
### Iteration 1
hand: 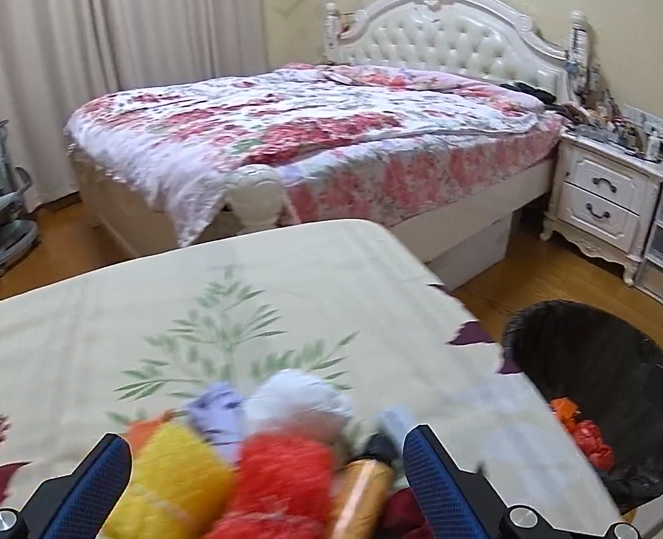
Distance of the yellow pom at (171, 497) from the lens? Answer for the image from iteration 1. Somewhere near 14.3 centimeters.
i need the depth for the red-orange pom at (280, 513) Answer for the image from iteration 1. 12.8 centimeters.

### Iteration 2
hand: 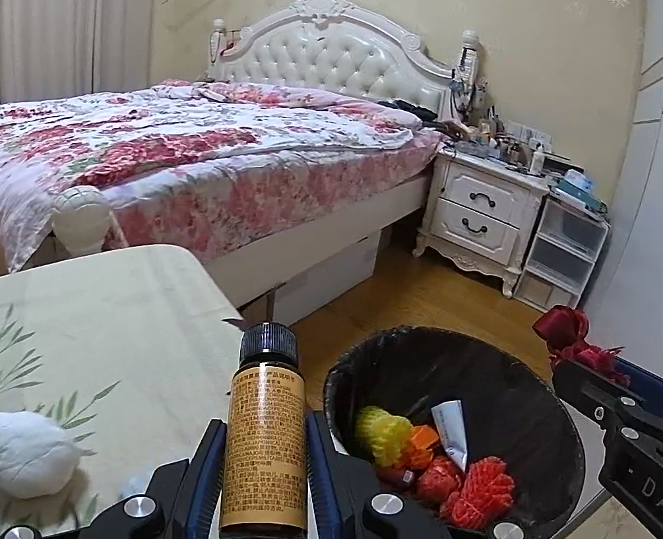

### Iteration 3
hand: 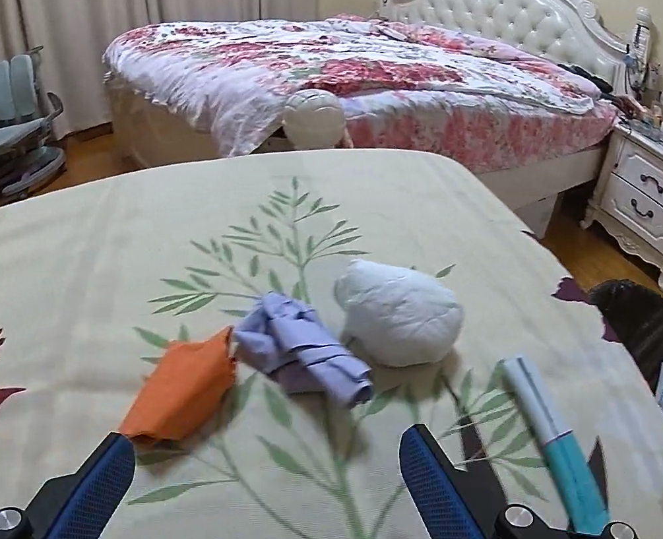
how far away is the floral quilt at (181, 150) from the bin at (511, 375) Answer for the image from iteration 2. Straight line: 71.2 centimeters.
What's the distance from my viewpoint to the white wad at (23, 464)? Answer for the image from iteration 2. That's 12.7 centimeters.
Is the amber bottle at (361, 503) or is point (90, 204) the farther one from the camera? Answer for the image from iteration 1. The more distant is point (90, 204).
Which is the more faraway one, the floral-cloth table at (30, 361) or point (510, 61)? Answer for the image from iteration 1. It would be point (510, 61).
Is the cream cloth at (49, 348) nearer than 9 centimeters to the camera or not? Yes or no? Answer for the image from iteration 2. No.
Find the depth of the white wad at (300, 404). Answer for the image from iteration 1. Its depth is about 19.4 centimeters.
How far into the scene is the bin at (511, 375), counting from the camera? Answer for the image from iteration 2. About 42.6 centimeters.
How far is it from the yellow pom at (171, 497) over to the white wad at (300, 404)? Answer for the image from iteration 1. Looks like 7.8 centimeters.
